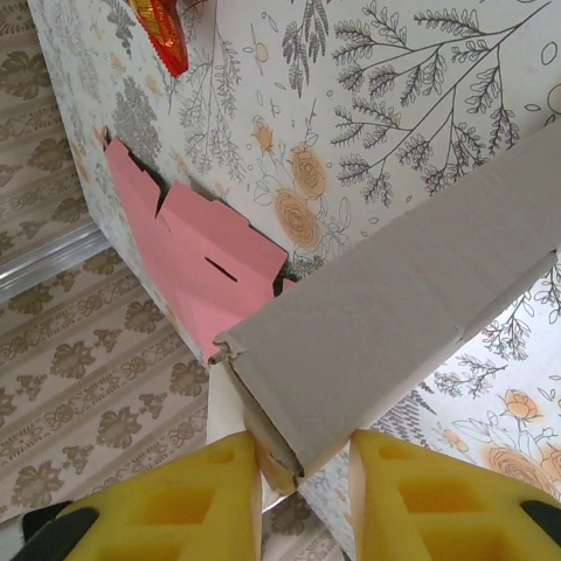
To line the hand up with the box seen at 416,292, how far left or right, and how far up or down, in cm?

right: 2.3 centimetres, up: 2.8 centimetres

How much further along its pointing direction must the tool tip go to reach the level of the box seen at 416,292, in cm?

1.7 centimetres

